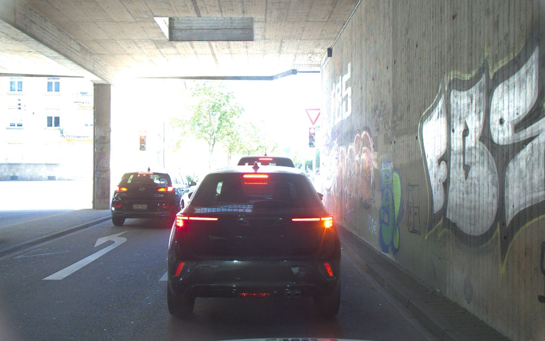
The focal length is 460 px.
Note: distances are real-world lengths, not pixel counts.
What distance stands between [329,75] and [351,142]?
13.5 feet

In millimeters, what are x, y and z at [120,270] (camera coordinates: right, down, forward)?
(-2314, 1447, 6764)

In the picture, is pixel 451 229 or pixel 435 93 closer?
pixel 451 229

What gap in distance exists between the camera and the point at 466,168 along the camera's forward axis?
492 centimetres

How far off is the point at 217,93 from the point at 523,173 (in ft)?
170

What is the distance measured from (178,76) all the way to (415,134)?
12.5m

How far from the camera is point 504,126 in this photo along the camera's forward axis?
4148 millimetres

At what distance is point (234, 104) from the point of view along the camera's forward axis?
188 ft

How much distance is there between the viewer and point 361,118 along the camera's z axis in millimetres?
9897

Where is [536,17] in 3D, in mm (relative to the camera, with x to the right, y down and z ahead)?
(2091, -1155, 3693)

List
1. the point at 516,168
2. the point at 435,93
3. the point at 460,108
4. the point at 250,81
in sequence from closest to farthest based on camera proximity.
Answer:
the point at 516,168 → the point at 460,108 → the point at 435,93 → the point at 250,81

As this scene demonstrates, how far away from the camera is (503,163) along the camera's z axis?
13.7ft

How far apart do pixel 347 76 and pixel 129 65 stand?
25.3 ft

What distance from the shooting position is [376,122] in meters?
8.55

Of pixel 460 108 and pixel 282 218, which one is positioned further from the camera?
pixel 460 108

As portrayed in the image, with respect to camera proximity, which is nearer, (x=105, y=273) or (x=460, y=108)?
(x=460, y=108)

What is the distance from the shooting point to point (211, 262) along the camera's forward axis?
423cm

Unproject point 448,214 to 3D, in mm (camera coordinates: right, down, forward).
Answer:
(2013, 521, 5368)

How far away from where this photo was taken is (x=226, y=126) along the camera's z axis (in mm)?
58041

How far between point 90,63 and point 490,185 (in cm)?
1206

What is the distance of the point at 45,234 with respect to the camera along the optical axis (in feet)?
31.7

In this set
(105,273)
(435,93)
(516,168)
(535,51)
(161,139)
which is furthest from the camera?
(161,139)

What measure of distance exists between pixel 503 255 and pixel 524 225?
0.48 meters
